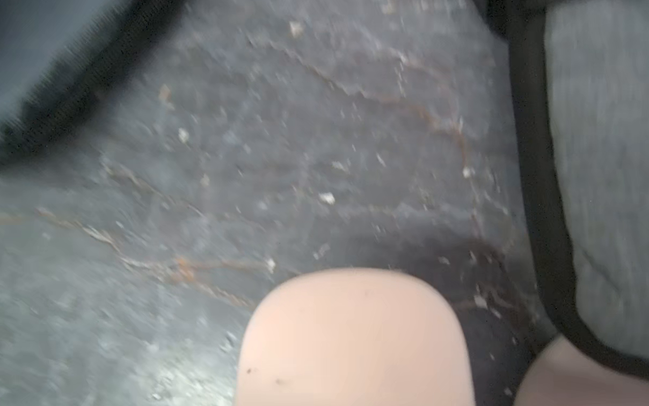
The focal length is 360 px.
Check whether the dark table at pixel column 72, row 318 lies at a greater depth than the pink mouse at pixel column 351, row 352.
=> yep
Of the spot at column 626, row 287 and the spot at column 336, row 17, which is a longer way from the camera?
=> the spot at column 336, row 17
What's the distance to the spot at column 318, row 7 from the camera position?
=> approximately 17.9 cm
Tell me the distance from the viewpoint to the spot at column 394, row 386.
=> approximately 7.6 cm
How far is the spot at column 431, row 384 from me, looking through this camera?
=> approximately 7.6 cm
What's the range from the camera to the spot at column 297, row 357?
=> approximately 8.1 cm
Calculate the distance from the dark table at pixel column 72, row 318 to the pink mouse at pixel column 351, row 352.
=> approximately 13.9 cm
